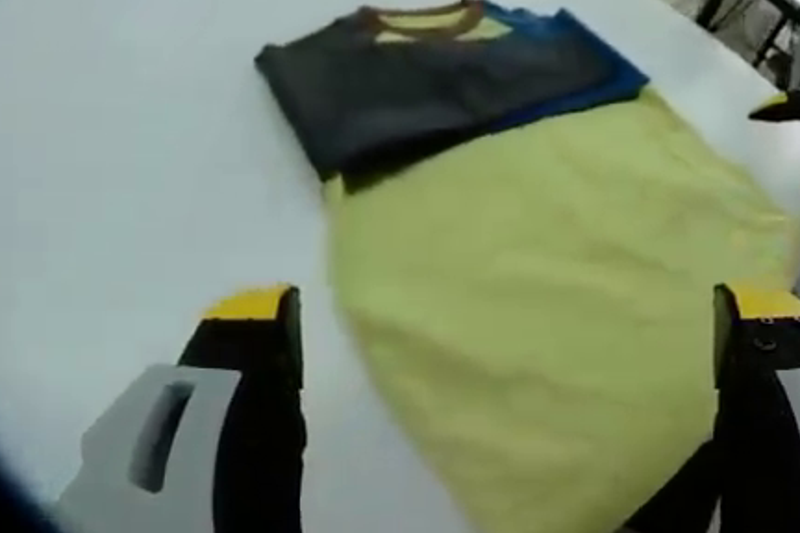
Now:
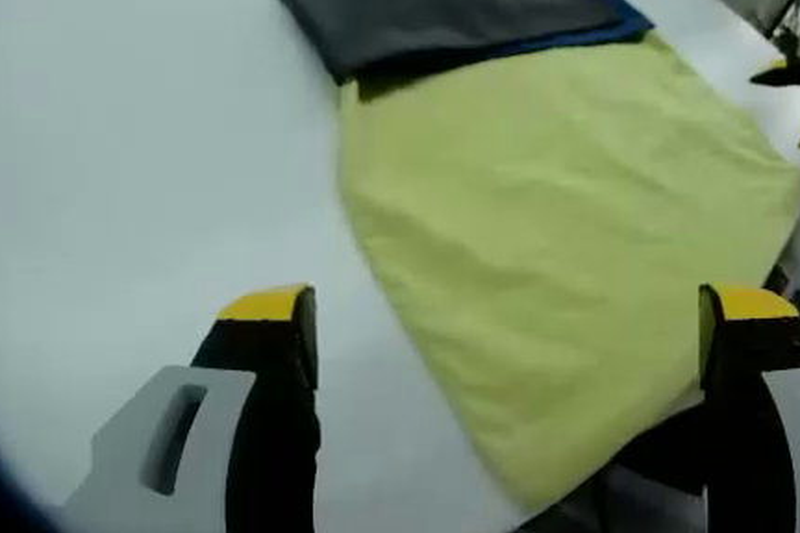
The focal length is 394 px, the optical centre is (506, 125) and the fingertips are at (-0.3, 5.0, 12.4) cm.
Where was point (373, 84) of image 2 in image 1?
[359, 175]
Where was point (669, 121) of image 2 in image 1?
[666, 187]
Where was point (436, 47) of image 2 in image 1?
[424, 130]
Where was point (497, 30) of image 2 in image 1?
[487, 102]
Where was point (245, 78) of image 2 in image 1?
[227, 167]
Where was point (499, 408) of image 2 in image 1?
[501, 497]
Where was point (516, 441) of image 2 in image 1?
[521, 525]
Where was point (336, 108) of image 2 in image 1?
[320, 204]
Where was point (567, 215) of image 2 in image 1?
[563, 307]
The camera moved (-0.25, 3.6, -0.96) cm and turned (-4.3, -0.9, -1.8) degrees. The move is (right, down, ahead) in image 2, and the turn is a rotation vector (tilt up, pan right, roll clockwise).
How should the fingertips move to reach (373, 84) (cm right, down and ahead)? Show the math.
Same point in image 1: (359, 175)
Lens distortion: too large to triangulate
Depth by eye ≈ 24.0 cm
Right of the camera ≈ -8.5 cm
Down from the camera ≈ -2.6 cm
Offset = (right, down, depth) - fingertips = (-8.5, -2.6, 24.0) - (-0.3, 5.0, 12.4) = (-8.2, -7.6, 11.6) cm
Between the fingers? no
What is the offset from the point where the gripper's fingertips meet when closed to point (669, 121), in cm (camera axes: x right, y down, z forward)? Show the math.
Same point in image 1: (666, 187)
Lens distortion: too large to triangulate
Depth by eye ≈ 30.3 cm
Right of the camera ≈ 13.4 cm
Down from the camera ≈ -0.4 cm
Offset = (right, down, depth) - fingertips = (13.4, -0.4, 30.3) - (-0.3, 5.0, 12.4) = (13.7, -5.4, 17.9) cm
Between the fingers? no
